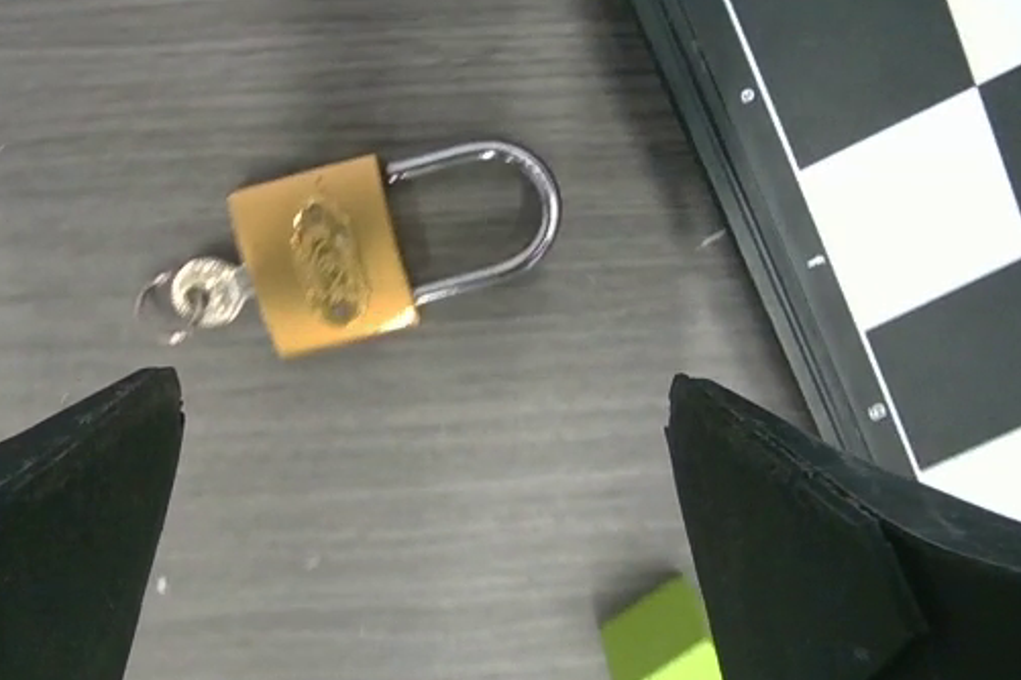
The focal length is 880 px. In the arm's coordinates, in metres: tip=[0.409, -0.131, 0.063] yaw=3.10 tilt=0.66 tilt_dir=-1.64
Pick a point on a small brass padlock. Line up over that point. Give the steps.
Small brass padlock: pixel (325, 255)
Where the gripper would land: (417, 321)
Gap right in the picture: about -0.019 m
Gap up in the picture: about 0.016 m
Picture right, in the arm's axes = (cos(yaw), sin(yaw)) = (cos(3.10), sin(3.10)) = (-0.999, 0.042)
Picture up, in the arm's axes = (-sin(yaw), cos(yaw)) = (-0.042, -0.999)
Move = gap right * picture right + gap up * picture up = -0.019 * (-0.999, 0.042) + 0.016 * (-0.042, -0.999) = (0.018, -0.017) m
Goal = tip + move = (0.409, -0.131) + (0.018, -0.017) = (0.427, -0.148) m
Distance to move = sqrt(0.018^2 + (-0.017)^2) = 0.025 m
Lined up before moving (within 0.02 m)? 0.025 >= 0.02, so no
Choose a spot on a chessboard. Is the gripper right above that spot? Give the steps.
Chessboard: pixel (777, 178)
Where the gripper would land: (417, 321)
Gap right in the picture: about 0.068 m
Gap up in the picture: about 0.033 m
Picture right, in the arm's axes = (cos(yaw), sin(yaw)) = (cos(3.10), sin(3.10)) = (-0.999, 0.042)
Picture up, in the arm's axes = (-sin(yaw), cos(yaw)) = (-0.042, -0.999)
Move = gap right * picture right + gap up * picture up = 0.068 * (-0.999, 0.042) + 0.033 * (-0.042, -0.999) = (-0.069, -0.030) m
Goal = tip + move = (0.409, -0.131) + (-0.069, -0.030) = (0.340, -0.161) m
Distance to move = sqrt((-0.069)^2 + (-0.030)^2) = 0.075 m
Lined up (within 0.02 m)? 0.075 >= 0.02, so no
